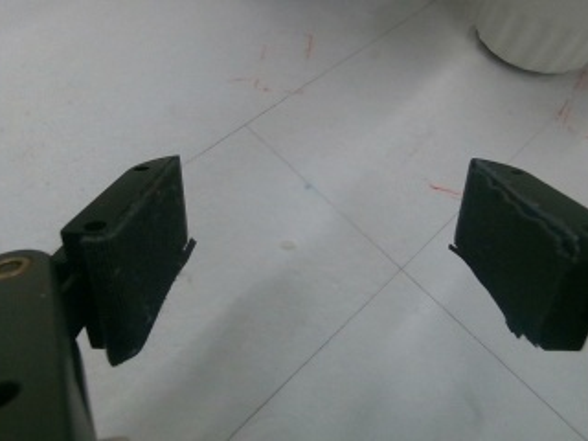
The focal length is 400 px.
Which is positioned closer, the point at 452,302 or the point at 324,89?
the point at 452,302

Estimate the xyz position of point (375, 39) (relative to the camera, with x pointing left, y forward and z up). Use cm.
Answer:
(-4.3, 20.9, 9.5)

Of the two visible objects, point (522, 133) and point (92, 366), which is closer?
point (92, 366)

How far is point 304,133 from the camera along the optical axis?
178 millimetres

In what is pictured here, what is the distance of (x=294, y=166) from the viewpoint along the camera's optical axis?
6.66 inches

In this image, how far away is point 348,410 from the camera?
125 millimetres

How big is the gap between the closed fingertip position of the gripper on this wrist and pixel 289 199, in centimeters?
5.4

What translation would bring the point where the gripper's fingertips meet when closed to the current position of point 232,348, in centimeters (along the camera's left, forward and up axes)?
(2.6, 2.5, -4.7)

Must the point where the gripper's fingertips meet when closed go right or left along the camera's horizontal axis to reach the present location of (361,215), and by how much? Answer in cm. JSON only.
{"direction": "right", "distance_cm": 2.1}

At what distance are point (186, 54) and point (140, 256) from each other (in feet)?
0.488

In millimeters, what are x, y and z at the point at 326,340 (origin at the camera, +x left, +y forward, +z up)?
(-11, 135, -41)

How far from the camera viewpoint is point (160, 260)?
0.307 ft

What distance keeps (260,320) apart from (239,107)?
0.099m

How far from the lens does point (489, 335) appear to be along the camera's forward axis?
0.451 feet

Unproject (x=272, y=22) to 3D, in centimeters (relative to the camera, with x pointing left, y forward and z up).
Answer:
(1.1, 21.3, 10.6)

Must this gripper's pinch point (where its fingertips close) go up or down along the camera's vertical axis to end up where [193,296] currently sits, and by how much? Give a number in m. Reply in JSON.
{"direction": "down", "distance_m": 0.032}

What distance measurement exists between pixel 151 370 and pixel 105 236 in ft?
0.242

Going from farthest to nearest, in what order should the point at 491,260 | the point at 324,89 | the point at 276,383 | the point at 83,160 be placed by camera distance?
the point at 324,89
the point at 83,160
the point at 276,383
the point at 491,260

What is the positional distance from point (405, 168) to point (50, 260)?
0.137 meters

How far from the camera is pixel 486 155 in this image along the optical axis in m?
0.176

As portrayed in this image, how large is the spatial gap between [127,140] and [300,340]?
0.112 metres

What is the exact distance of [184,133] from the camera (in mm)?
176

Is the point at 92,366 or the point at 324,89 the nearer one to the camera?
the point at 92,366

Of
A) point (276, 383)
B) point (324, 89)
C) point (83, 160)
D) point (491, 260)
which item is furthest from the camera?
point (324, 89)

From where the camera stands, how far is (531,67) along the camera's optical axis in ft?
0.628

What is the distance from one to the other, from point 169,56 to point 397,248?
0.145 m

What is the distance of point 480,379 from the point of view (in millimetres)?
131
